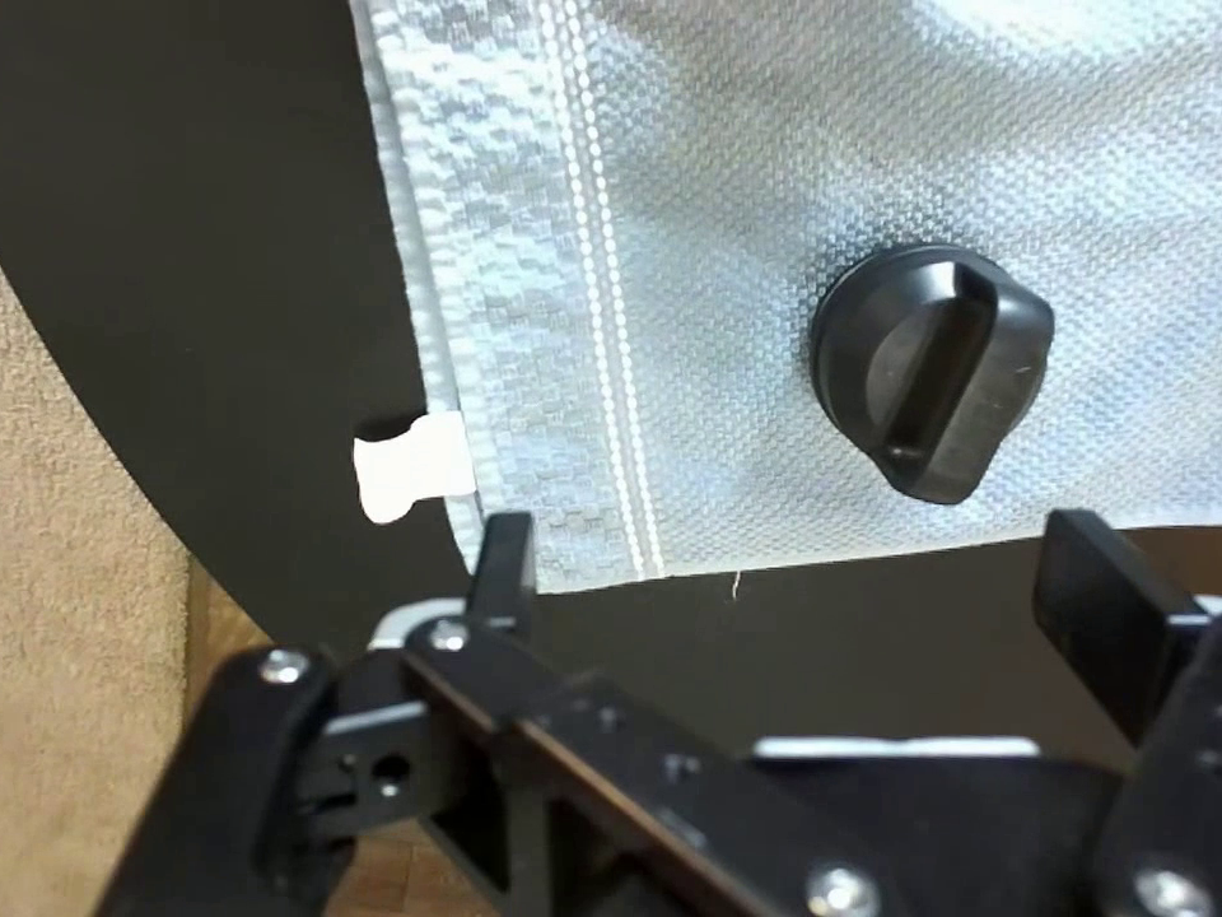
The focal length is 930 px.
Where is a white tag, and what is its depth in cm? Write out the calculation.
Pixel: (410, 471)
Endpoints: (358, 485), (469, 447)
Span in pixels = sqrt((469 - 358)^2 + (485 - 447)^2) = 117 px
Physical span ≈ 4.6 cm
Depth = focal length * physical span / span in pixels = 930 * 4.6 / 117 = 36.6 cm
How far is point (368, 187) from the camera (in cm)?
32.8
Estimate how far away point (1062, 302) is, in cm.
35.9
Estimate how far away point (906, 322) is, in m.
0.296
